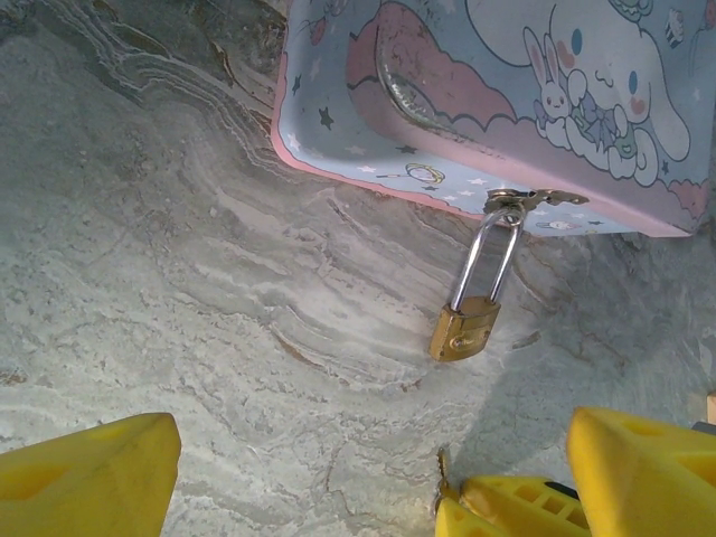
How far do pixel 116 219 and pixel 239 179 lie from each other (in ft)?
0.138

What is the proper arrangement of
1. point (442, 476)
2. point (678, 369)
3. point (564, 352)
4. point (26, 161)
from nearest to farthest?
point (26, 161) < point (442, 476) < point (564, 352) < point (678, 369)

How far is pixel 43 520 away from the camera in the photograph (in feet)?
0.184

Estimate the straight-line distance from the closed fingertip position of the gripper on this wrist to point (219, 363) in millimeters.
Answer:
77

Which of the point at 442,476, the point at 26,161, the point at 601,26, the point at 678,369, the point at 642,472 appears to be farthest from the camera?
the point at 678,369

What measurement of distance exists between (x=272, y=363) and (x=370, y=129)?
0.094 m

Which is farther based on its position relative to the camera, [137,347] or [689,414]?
[689,414]

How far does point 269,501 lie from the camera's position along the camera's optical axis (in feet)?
0.534

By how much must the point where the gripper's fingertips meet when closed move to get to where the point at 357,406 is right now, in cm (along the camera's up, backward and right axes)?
(-2.3, -9.1, -0.1)

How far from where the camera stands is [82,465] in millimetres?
68

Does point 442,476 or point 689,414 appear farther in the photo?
point 689,414

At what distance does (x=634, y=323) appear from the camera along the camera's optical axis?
0.301 m

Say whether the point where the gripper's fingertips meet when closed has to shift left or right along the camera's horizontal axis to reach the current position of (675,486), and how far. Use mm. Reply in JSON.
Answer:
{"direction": "right", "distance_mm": 42}

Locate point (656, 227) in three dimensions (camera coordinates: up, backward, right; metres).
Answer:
(0.016, -0.174, 0.120)

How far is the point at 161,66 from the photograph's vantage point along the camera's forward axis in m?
0.140

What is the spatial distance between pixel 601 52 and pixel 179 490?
202 mm

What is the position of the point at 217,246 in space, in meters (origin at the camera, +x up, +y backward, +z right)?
(0.008, -0.151, -0.048)

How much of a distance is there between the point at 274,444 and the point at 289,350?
0.035 meters

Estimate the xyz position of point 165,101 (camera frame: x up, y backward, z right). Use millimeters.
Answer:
(54, -141, -62)

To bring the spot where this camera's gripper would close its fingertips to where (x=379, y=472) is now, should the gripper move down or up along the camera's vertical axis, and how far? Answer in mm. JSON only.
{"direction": "down", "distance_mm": 54}

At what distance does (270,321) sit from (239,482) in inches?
2.30

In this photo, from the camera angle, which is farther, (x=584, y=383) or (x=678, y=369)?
(x=678, y=369)

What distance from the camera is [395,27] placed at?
0.329ft

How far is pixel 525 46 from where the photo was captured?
0.124 metres

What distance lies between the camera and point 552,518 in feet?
0.515

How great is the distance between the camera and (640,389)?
0.302m

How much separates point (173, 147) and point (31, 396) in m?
0.085
